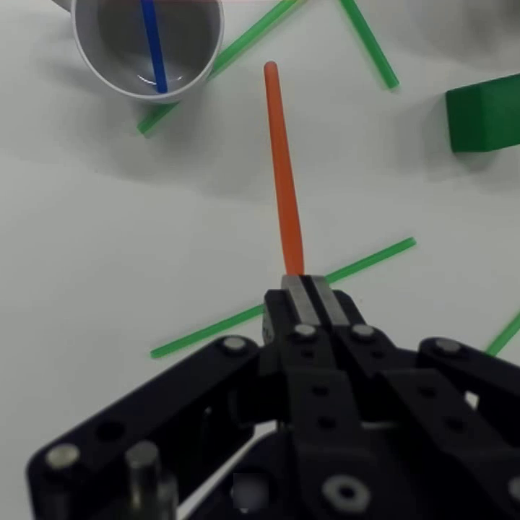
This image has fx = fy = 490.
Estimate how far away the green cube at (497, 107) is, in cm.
35.3
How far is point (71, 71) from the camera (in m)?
0.396
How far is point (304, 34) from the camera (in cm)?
39.1
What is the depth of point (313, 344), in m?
0.120
